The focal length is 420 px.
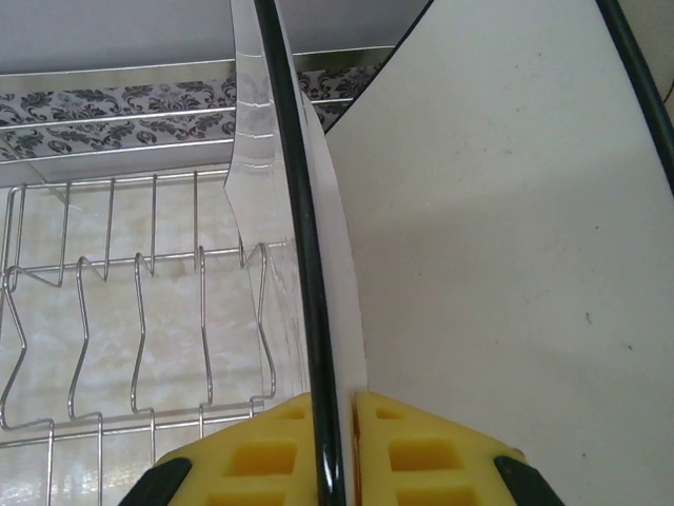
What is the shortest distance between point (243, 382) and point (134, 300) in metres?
0.10

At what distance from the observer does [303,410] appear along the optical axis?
0.08m

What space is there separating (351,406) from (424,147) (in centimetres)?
12.3

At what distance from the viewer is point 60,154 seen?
271 mm

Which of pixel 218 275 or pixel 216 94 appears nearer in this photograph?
pixel 216 94

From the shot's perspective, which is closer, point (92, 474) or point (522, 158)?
point (522, 158)

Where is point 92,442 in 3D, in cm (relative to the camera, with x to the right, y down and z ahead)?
(-16.4, 12.3, 27.3)

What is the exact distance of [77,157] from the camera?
29.5cm

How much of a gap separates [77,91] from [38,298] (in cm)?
15.5

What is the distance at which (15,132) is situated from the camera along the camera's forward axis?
26.3 centimetres

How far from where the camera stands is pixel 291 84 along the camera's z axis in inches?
2.85

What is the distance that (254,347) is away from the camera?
11.54 inches

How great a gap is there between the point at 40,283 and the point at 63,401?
8.8 centimetres

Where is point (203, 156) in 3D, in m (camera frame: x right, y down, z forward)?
(-0.101, -0.076, 0.312)

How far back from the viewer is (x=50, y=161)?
0.29 m

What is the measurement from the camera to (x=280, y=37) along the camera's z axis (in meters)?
0.07

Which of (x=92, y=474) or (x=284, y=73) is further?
(x=92, y=474)

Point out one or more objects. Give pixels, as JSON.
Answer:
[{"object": "square cream plate", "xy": [263, 142]}]
